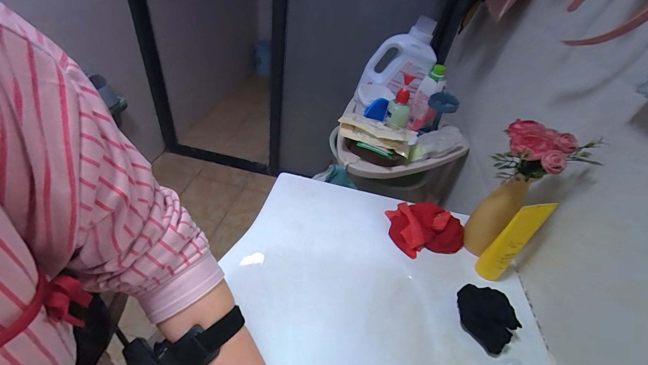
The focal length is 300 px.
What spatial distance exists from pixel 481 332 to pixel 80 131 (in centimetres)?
48.3

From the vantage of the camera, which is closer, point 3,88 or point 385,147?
point 3,88

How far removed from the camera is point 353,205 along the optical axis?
1.881 ft

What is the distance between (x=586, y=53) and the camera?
440 mm

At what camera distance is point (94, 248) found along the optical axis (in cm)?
22.7

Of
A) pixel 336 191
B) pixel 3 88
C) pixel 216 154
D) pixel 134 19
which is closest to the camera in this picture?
pixel 3 88

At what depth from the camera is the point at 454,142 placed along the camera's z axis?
0.754 m

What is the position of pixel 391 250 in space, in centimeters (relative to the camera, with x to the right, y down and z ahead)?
(11.7, 11.7, 51.3)

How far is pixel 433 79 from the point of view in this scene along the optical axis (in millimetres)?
806

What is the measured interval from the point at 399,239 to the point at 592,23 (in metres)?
0.466

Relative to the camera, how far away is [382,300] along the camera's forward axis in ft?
1.509

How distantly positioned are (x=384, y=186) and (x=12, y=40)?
70.8 cm

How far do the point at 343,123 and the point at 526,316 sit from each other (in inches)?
19.08

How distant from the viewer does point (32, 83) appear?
0.559 feet

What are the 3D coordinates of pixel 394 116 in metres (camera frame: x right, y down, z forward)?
(0.181, -0.168, 0.761)

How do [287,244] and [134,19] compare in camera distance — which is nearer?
[287,244]

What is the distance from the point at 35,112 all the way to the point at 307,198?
429 mm

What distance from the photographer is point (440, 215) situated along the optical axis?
520mm

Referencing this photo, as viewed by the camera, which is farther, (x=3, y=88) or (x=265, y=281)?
(x=265, y=281)

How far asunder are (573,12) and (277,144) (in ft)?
5.491

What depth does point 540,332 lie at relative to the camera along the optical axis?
16.53 inches

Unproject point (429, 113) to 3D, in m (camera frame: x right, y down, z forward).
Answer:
(0.296, -0.194, 0.836)

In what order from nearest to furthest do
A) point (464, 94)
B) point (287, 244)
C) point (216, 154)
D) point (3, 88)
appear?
1. point (3, 88)
2. point (287, 244)
3. point (464, 94)
4. point (216, 154)
